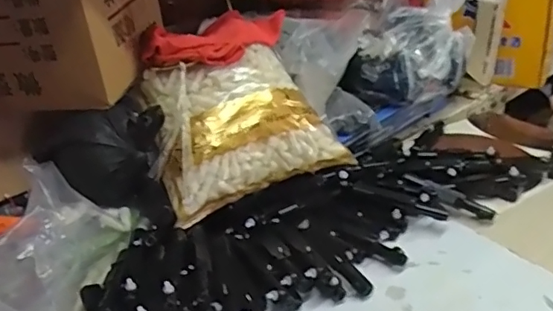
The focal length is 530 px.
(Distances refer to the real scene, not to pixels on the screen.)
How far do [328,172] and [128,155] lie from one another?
25.8 cm

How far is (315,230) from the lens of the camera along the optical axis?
66.8 cm

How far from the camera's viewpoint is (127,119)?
0.616 meters

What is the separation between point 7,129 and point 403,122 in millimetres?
598

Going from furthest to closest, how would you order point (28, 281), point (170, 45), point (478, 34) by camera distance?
point (478, 34) → point (170, 45) → point (28, 281)

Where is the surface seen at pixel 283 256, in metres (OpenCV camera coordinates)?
(0.007, 0.113, 0.607)

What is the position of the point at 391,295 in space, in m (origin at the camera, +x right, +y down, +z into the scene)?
(0.125, 0.152, 0.605)

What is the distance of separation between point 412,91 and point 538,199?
22.7cm

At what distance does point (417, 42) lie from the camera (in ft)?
2.731

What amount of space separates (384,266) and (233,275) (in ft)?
0.622

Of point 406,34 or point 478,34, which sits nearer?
point 406,34

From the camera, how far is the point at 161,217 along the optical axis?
0.665 metres

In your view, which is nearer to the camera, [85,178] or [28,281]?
[28,281]

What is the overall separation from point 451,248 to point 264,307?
249 millimetres

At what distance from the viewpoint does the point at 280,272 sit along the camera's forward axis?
0.595 m

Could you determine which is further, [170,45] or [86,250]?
[170,45]

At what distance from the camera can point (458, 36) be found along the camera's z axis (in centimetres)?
89.0

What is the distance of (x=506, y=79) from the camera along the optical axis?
1071 mm

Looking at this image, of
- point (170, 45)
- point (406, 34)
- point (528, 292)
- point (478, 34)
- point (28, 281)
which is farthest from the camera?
point (478, 34)

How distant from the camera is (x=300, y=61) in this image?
0.743 meters

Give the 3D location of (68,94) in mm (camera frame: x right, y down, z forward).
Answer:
(-245, -72, 610)

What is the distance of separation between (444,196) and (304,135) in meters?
0.210

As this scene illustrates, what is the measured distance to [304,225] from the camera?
659mm
